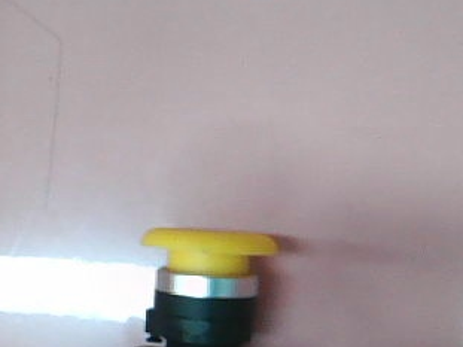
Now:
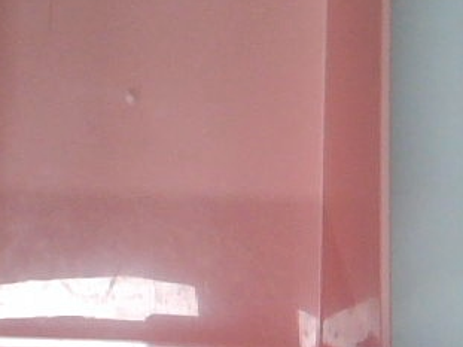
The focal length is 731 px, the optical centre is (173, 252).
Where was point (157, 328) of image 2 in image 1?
out of view
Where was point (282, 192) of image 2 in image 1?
out of view
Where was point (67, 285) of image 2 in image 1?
out of view
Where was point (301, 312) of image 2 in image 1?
out of view
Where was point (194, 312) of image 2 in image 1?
out of view
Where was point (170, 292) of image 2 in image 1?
out of view
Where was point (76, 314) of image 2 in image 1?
out of view
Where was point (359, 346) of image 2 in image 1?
out of view
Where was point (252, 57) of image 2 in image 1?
[427, 275]
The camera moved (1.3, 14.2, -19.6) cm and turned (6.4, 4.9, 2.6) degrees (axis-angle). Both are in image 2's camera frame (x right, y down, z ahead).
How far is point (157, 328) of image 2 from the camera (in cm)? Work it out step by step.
Match in image 1: out of view, so can't triangulate
Depth by eye ≈ 40.1 cm
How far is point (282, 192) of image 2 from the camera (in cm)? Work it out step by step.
Match in image 1: out of view, so can't triangulate
Depth by eye ≈ 41.3 cm
